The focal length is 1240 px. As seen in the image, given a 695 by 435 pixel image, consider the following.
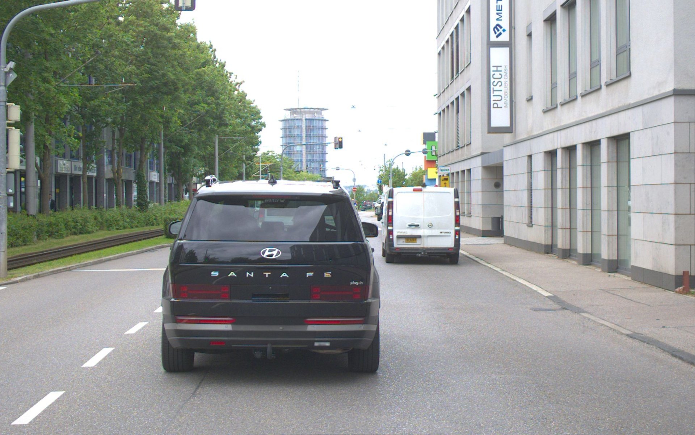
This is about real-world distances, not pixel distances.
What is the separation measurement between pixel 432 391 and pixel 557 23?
24703mm

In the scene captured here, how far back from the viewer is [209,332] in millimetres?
9623

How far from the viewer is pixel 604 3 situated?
28201 millimetres

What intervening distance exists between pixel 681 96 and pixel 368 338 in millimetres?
12426

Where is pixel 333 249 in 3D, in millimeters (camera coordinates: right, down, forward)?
(-88, 282, 9655)

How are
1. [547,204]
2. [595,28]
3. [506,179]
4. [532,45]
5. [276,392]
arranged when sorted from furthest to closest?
[506,179]
[532,45]
[547,204]
[595,28]
[276,392]

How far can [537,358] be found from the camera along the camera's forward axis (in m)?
12.8

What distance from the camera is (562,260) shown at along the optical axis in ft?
101

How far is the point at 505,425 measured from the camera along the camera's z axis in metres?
8.86

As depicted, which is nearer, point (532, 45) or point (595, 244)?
point (595, 244)

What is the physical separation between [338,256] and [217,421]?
5.69 feet

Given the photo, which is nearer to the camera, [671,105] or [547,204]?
[671,105]

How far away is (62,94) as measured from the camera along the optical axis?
47.7 meters

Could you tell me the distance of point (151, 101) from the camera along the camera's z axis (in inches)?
2517

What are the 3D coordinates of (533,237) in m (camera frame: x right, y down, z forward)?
(5.76, 0.75, 37.91)

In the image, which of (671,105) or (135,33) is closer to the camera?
(671,105)

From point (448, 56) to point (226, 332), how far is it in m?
62.7

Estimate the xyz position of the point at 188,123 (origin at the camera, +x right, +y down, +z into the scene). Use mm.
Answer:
(-9765, -5522, 77093)

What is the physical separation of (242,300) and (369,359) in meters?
1.12

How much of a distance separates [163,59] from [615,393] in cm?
5691

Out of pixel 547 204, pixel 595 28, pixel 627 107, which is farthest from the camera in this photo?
pixel 547 204

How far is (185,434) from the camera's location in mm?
8132

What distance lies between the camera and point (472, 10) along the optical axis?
2256 inches
